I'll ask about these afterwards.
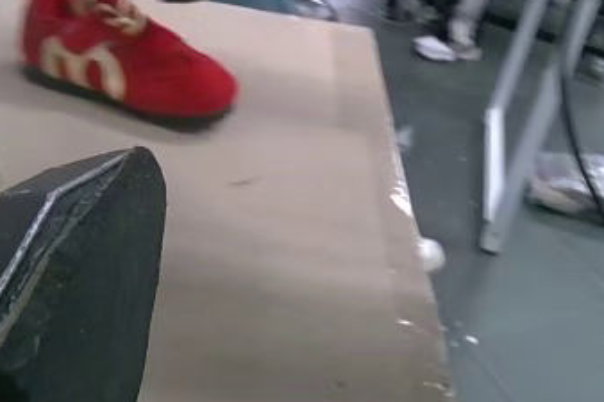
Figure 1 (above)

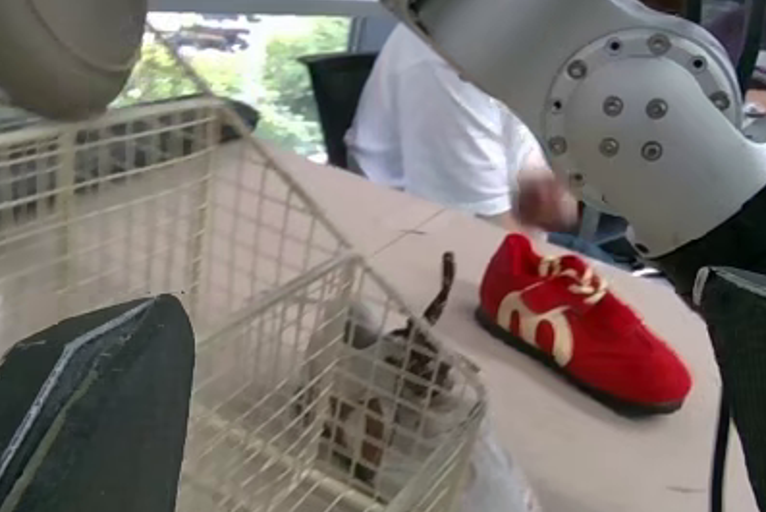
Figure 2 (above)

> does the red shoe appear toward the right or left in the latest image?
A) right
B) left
A
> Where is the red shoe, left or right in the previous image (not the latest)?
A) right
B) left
B
